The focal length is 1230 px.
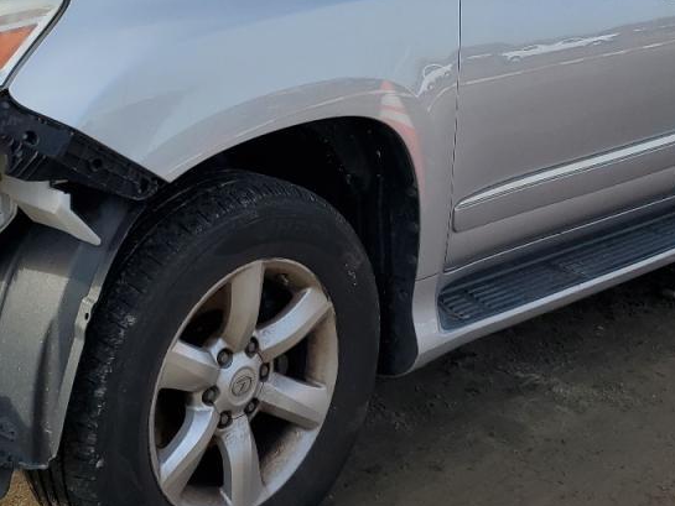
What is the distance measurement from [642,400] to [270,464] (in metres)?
1.52

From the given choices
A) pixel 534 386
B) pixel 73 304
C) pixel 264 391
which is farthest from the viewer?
pixel 534 386

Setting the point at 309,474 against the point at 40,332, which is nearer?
the point at 40,332

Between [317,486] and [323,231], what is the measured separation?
600 millimetres

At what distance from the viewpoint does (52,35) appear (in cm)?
204

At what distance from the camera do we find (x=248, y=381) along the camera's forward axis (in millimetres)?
2535

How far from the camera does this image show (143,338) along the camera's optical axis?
2246 mm

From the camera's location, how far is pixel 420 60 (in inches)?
106

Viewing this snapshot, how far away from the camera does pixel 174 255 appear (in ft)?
7.46

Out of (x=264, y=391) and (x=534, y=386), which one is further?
(x=534, y=386)

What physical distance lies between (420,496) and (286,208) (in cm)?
99

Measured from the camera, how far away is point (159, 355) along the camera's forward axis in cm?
229

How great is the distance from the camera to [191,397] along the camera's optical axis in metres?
2.49

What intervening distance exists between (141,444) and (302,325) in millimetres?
458

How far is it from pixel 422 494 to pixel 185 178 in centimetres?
114

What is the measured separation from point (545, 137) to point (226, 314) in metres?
1.07

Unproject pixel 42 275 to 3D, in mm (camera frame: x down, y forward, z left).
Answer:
(40, 2163, 524)

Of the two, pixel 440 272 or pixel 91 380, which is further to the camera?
pixel 440 272

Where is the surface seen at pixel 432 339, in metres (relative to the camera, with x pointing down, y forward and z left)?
(0.20, 2.96, -0.22)

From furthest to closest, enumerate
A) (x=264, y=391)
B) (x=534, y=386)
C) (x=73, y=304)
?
1. (x=534, y=386)
2. (x=264, y=391)
3. (x=73, y=304)

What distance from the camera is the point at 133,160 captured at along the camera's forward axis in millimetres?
2123

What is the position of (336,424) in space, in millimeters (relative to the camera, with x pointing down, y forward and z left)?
(381, 2766, 5)

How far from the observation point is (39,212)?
211 cm
